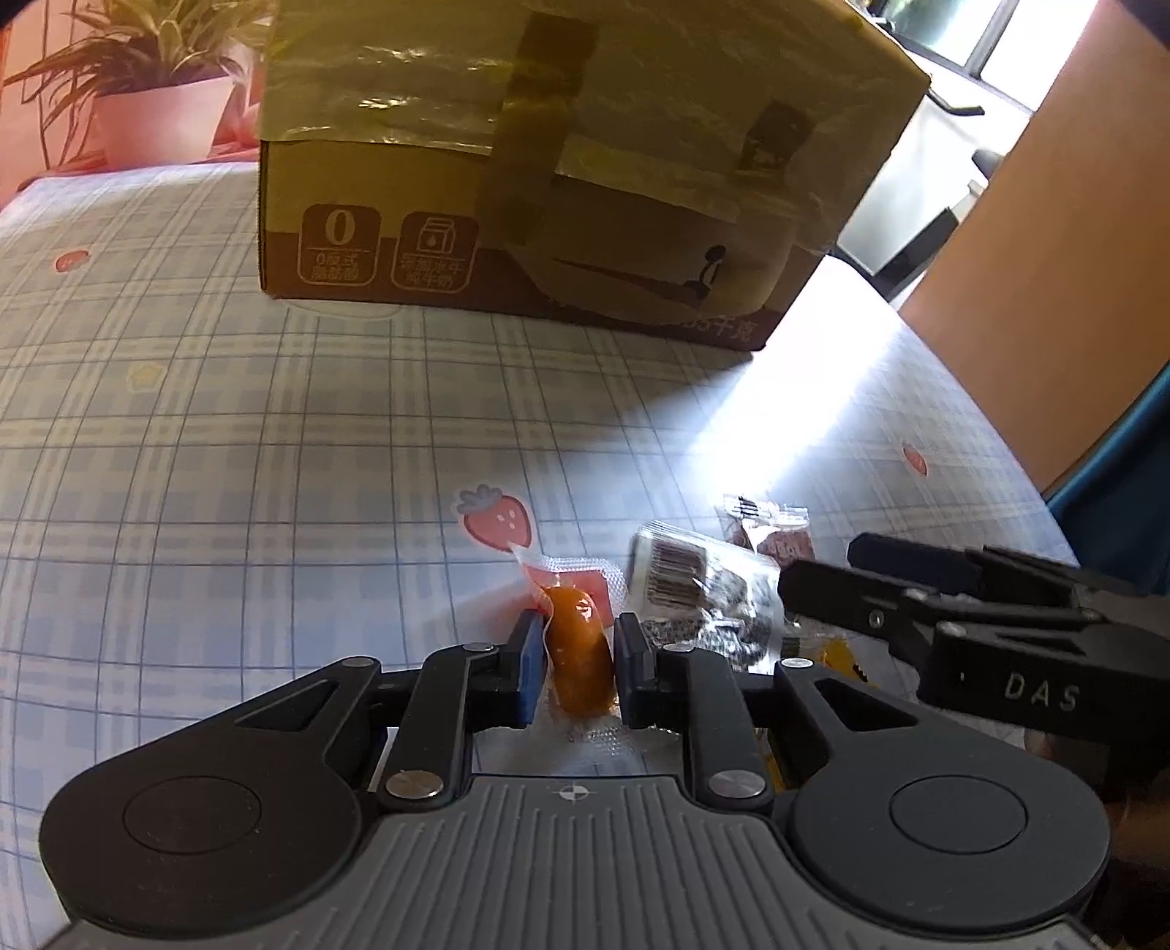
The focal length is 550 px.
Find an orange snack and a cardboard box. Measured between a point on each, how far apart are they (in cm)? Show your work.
Orange snack: at (575, 638), depth ≈ 14.3 cm
Cardboard box: at (664, 166), depth ≈ 20.8 cm
Offset in the image plane ≈ 18.7 cm
Depth offset = 20.8 − 14.3 = 6.5 cm
Straight-line distance = √(offset in the image plane² + depth offset²) = √(18.7² + 6.5²) = 19.8 cm
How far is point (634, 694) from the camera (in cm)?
9.8
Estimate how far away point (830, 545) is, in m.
0.24
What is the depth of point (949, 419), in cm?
39.7
